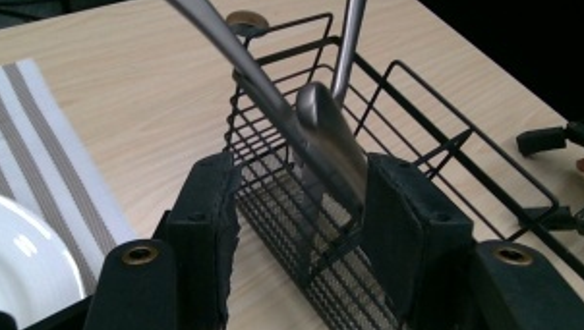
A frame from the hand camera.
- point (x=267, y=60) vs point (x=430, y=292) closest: point (x=430, y=292)
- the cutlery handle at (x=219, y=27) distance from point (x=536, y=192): 0.348 meters
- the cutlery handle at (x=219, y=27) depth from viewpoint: 0.211 meters
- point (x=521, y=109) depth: 0.480 meters
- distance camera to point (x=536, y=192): 0.410 meters
